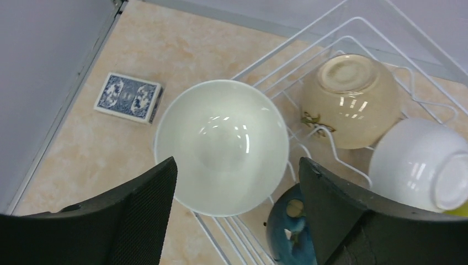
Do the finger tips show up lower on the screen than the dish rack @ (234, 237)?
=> No
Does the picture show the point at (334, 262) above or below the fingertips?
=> Below
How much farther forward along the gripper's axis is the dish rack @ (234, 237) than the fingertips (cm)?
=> Approximately 1.8 centimeters
